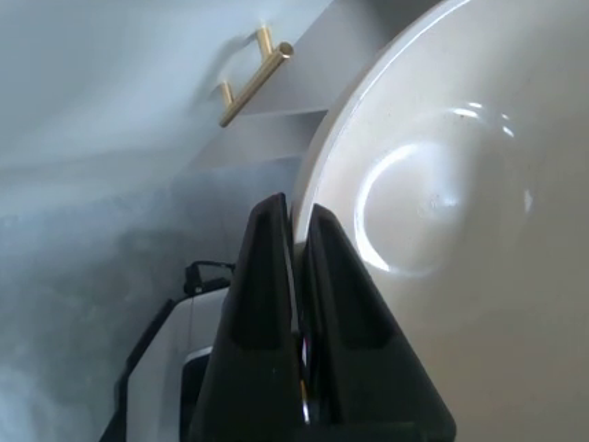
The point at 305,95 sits 64 centimeters from the camera.
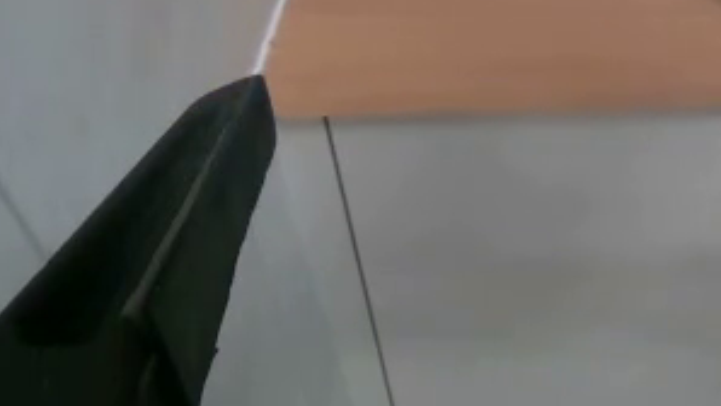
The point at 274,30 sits 47 centimeters from the camera.
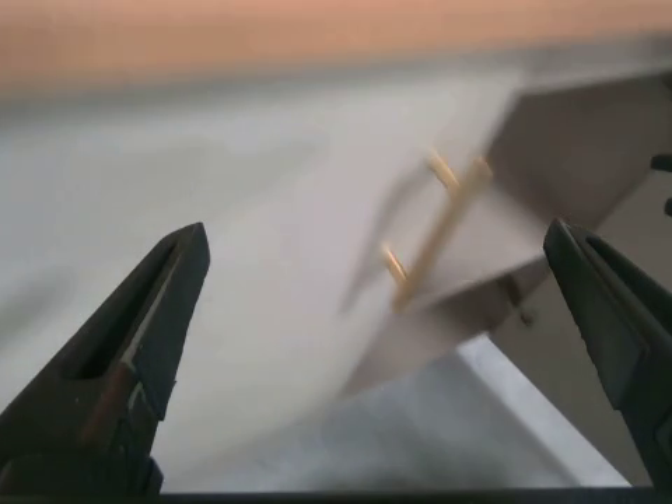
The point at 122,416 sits 8 centimeters from the camera.
